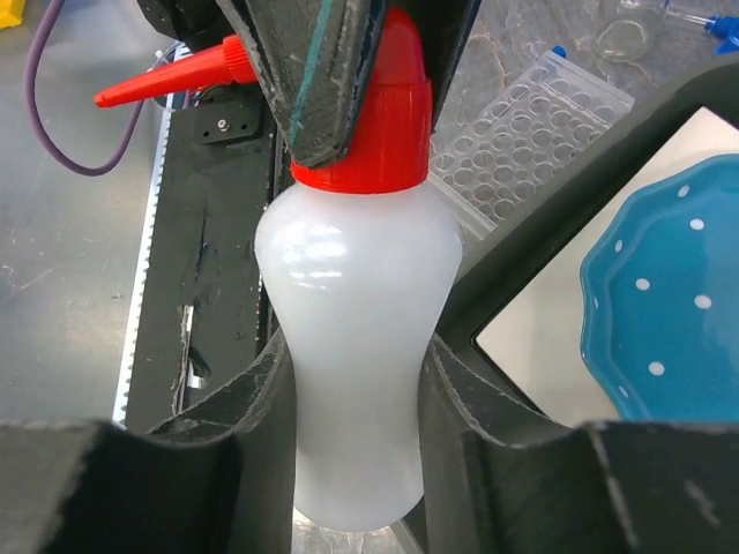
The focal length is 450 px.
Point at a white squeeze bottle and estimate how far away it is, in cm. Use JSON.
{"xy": [360, 242], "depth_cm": 9.9}
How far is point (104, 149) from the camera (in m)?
0.472
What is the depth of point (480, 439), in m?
0.062
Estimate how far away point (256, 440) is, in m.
0.072
